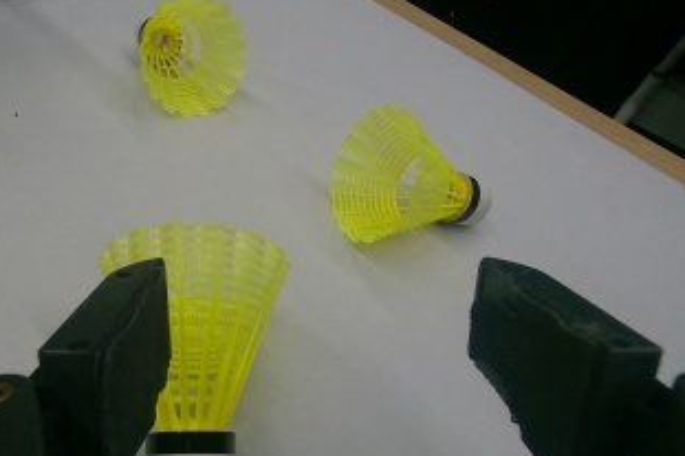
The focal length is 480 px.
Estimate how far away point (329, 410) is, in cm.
17.6
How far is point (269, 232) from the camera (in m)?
0.230
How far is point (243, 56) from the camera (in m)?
0.285
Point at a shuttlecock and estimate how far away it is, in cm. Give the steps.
Location: (225, 265)
Endpoints: (187, 224), (233, 455)
Apparent size = sqrt((233 - 187)^2 + (455 - 224)^2) = 236 px
Physical size ≈ 7.0 cm
Distance = focal length * physical size / apparent size = 480 * 7.0 / 236 = 14.2 cm
